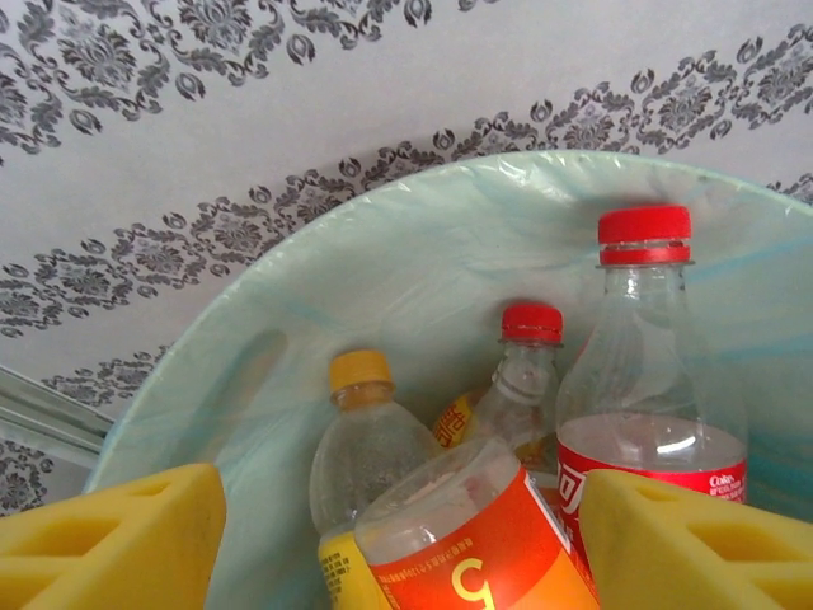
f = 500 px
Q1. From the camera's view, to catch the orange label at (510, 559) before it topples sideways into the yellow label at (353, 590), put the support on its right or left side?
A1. left

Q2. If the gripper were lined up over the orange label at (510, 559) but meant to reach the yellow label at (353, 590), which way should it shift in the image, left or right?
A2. left

